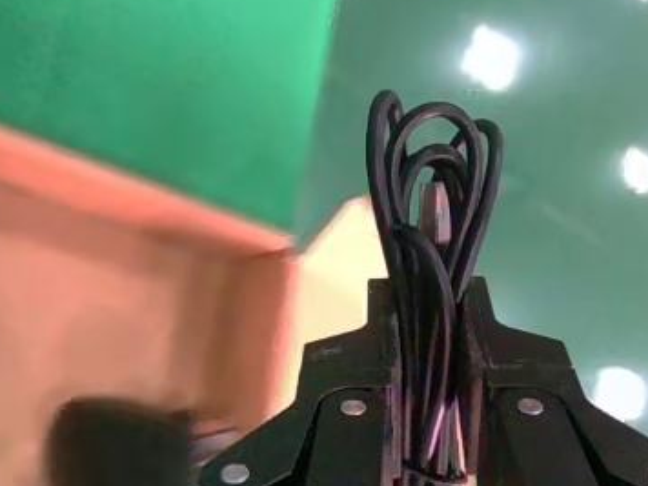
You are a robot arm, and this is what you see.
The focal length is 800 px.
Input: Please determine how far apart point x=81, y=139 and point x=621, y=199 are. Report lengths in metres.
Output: about 1.65 meters
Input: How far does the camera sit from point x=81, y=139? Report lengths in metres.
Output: about 0.39 meters
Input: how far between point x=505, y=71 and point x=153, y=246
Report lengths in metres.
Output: about 1.36 meters
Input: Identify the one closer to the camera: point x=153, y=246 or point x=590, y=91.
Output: point x=153, y=246
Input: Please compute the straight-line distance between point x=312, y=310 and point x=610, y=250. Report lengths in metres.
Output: about 1.50 meters
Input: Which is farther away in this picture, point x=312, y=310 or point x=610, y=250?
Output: point x=610, y=250
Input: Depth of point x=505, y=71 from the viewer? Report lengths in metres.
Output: about 1.63 meters
